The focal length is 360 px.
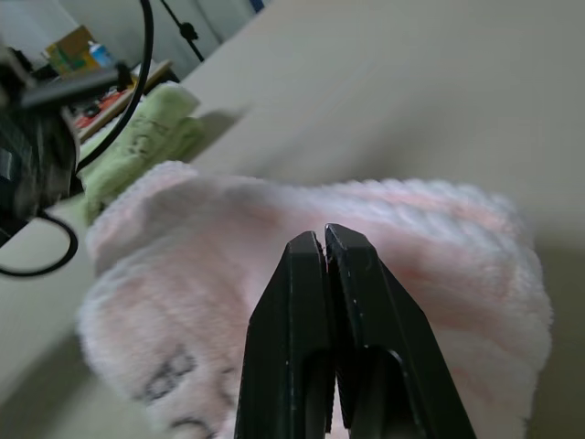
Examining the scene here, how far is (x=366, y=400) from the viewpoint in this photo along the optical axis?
63 mm

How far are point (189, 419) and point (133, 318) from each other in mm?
37

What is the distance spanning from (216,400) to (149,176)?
167 mm

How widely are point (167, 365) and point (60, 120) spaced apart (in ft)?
0.37

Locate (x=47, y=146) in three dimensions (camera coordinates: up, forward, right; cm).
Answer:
(2.9, 14.9, -10.5)

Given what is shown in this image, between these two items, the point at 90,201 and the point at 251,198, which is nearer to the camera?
the point at 251,198

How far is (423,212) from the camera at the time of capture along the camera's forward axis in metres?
0.12

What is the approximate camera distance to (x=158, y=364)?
0.12 meters

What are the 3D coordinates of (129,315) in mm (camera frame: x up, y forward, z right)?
(-34, 121, -56)

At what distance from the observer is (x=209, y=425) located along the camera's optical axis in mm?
109

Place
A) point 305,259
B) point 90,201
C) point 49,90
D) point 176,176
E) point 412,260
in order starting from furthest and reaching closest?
1. point 90,201
2. point 176,176
3. point 49,90
4. point 412,260
5. point 305,259

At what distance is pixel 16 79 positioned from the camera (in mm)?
144

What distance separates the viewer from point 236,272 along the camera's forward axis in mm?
131

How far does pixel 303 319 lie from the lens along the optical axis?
0.06m

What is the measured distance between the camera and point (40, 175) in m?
0.15

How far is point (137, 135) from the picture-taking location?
36.0 centimetres

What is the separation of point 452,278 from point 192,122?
0.35 metres

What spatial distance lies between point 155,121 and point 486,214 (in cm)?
33.3

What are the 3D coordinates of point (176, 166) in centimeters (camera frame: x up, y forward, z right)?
(3.2, 23.3, -7.6)

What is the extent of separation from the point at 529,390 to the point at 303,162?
194 mm

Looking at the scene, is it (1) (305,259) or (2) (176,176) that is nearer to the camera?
(1) (305,259)

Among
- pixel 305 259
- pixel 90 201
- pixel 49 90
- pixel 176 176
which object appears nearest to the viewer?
pixel 305 259

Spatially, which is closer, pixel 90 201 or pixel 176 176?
pixel 176 176
